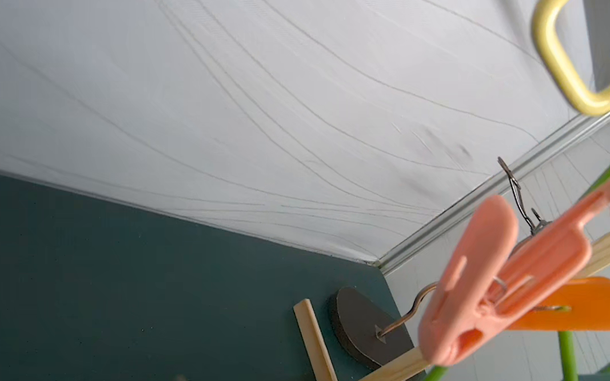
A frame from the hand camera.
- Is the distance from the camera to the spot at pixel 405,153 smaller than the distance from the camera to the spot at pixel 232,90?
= No
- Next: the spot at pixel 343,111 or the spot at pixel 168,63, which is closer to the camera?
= spot at pixel 168,63
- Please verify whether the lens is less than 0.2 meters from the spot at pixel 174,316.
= No
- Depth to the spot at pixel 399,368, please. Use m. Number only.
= 0.433
